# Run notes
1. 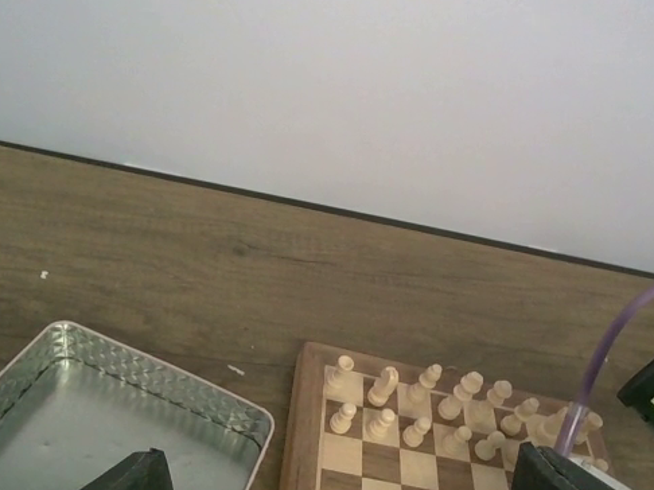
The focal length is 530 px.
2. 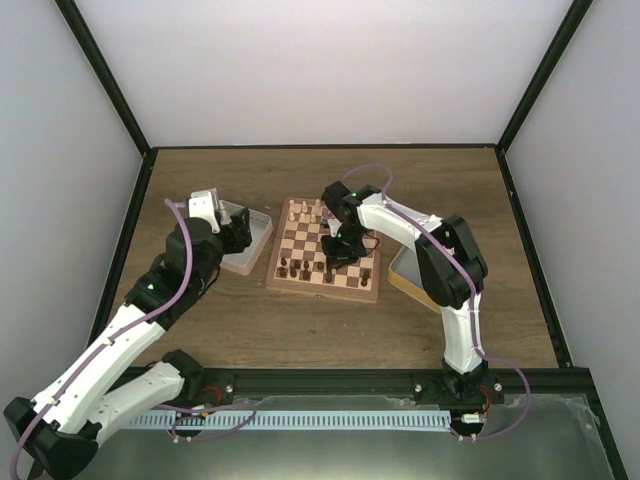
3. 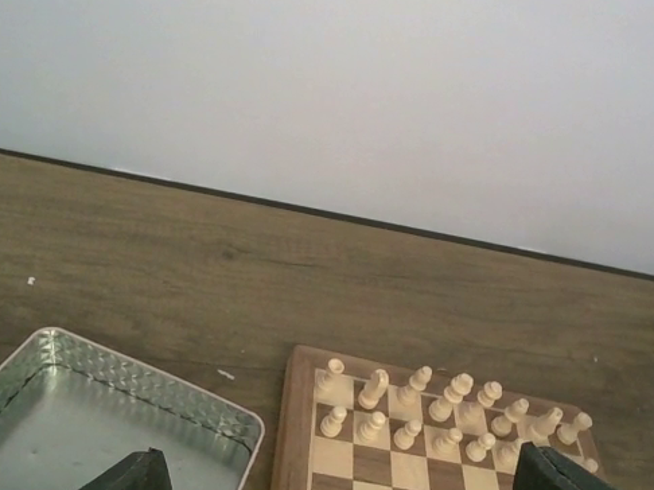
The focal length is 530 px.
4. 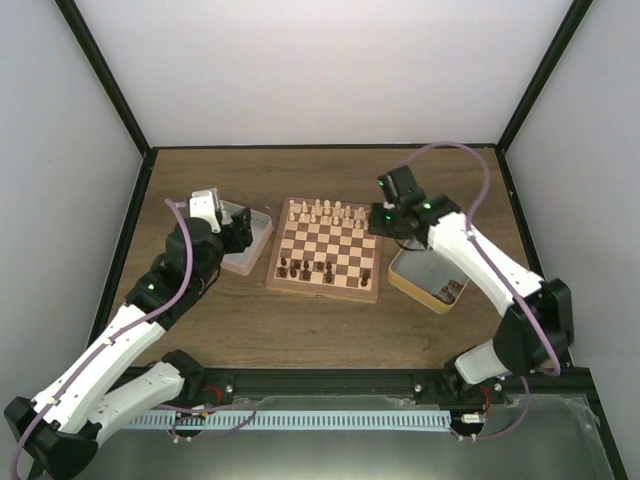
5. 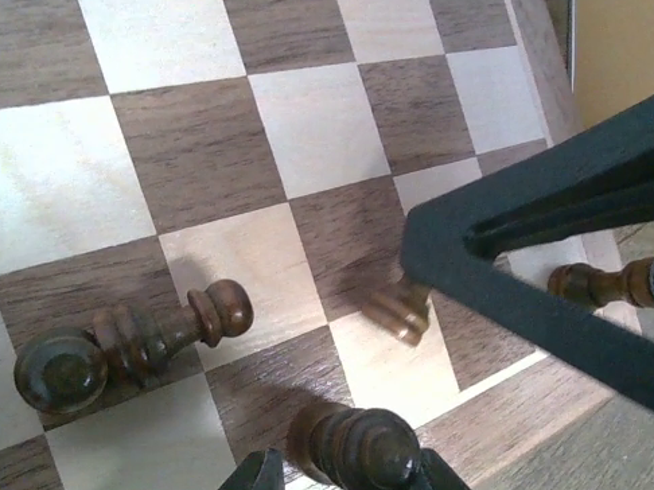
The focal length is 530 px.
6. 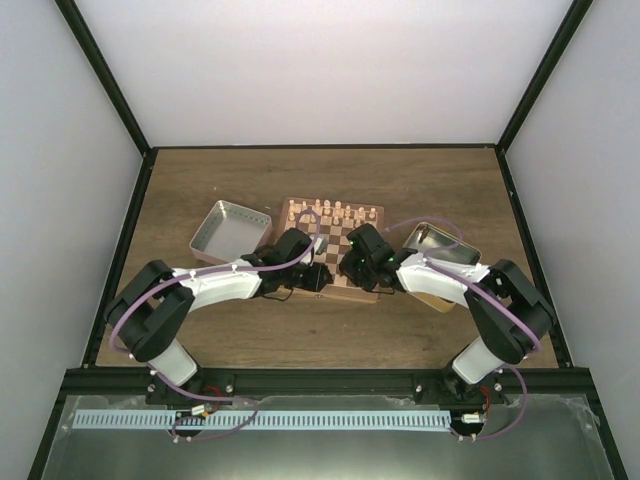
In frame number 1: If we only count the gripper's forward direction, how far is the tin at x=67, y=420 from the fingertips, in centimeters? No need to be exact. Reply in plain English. That'd be 22 cm.
